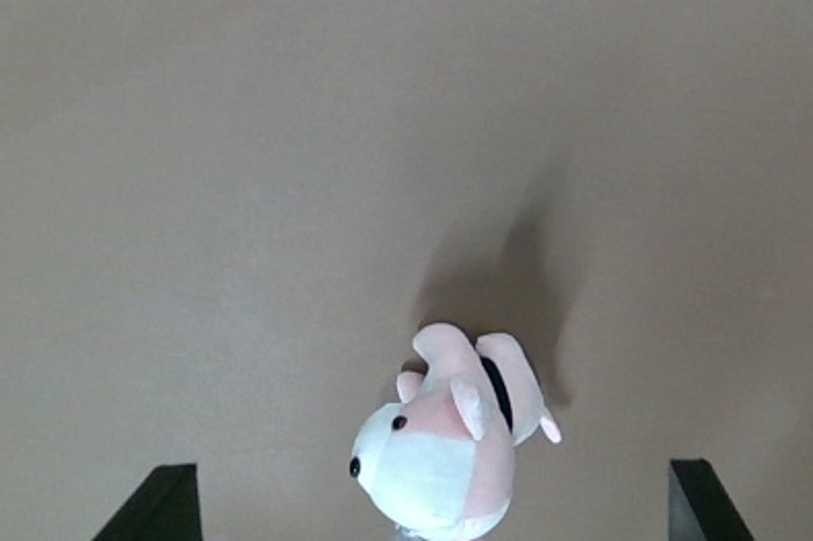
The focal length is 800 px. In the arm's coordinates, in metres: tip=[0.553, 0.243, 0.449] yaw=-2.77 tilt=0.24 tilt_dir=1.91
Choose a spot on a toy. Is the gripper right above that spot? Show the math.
Toy: at (433, 453)
Going straight down, the gripper lands at: (469, 52)
Gap right in the picture: about -0.025 m
Gap up in the picture: about -0.239 m
Picture right, in the arm's axes = (cos(yaw), sin(yaw)) = (cos(-2.77), sin(-2.77)) = (-0.932, -0.363)
Picture up, in the arm's axes = (-sin(yaw), cos(yaw)) = (0.363, -0.932)
Move = gap right * picture right + gap up * picture up = -0.025 * (-0.932, -0.363) + (-0.239) * (0.363, -0.932) = (-0.063, 0.232) m
Goal = tip + move = (0.553, 0.243) + (-0.063, 0.232) = (0.490, 0.475) m
Length of the move = sqrt((-0.063)^2 + 0.232^2) = 0.240 m
Lined up (within 0.02 m)? 0.240 >= 0.02, so no
